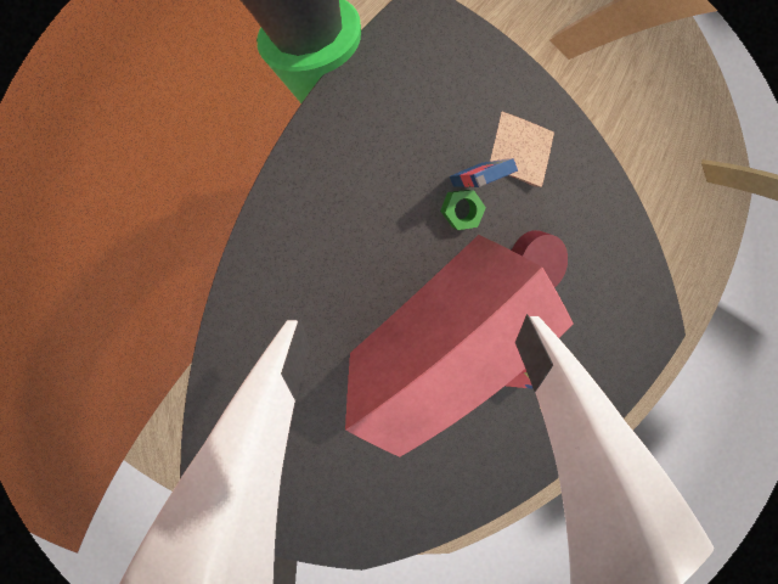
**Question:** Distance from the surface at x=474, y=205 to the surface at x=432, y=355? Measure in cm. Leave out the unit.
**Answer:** 13.2

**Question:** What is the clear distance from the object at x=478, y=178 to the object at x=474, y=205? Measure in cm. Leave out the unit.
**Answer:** 0.4

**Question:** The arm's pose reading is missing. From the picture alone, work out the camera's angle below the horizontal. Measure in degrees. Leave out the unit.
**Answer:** 67

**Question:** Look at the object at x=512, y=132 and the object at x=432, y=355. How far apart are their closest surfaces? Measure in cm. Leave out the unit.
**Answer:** 6.4

